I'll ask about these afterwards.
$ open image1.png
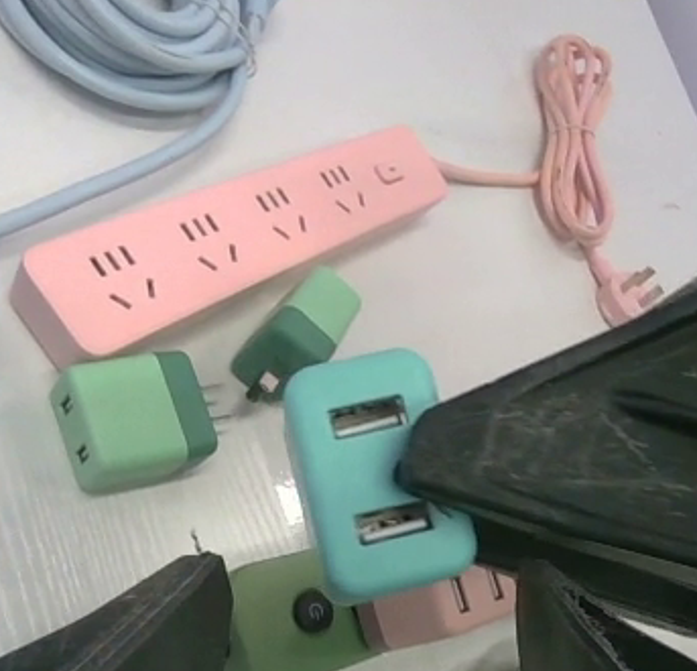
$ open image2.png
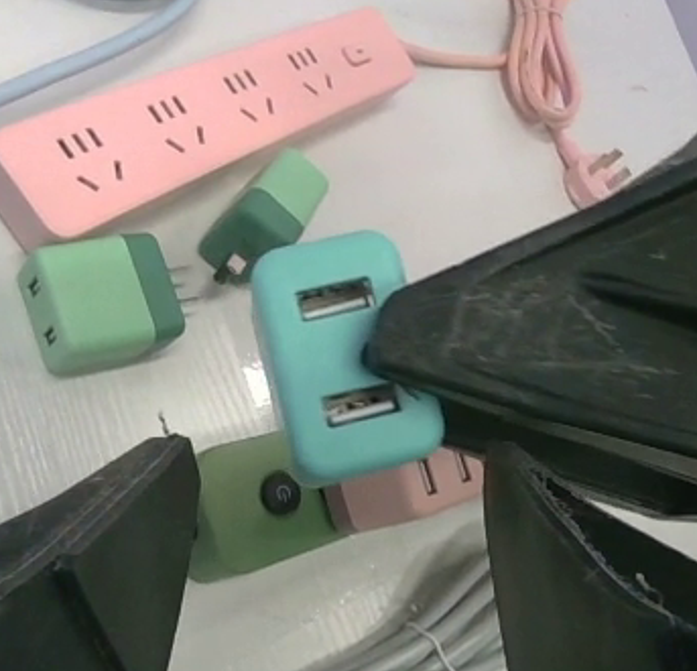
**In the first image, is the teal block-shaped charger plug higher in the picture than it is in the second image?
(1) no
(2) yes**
(1) no

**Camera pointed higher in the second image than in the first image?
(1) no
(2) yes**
(1) no

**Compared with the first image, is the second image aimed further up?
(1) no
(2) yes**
(1) no

